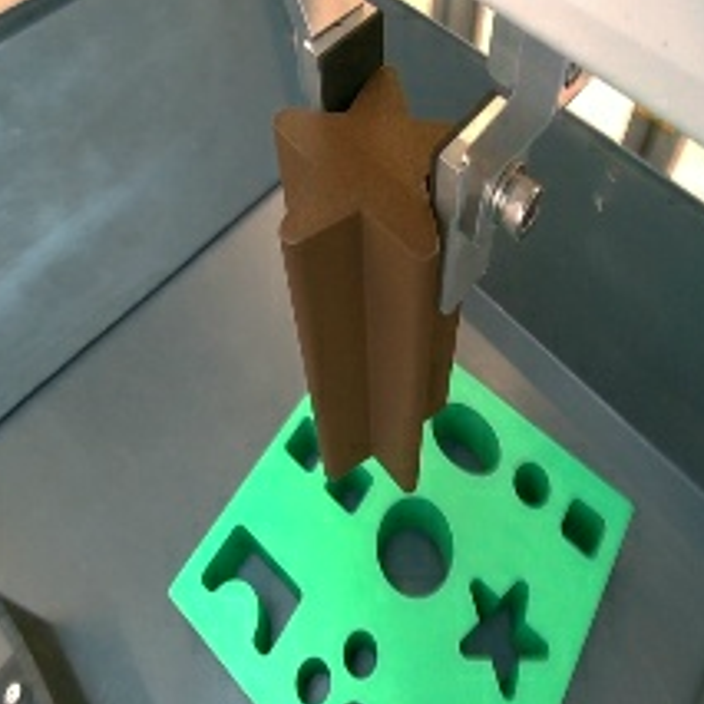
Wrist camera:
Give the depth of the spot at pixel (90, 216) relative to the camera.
About 46.6 cm.
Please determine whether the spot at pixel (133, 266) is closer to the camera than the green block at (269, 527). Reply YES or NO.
NO.
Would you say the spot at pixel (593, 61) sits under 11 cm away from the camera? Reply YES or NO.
YES.
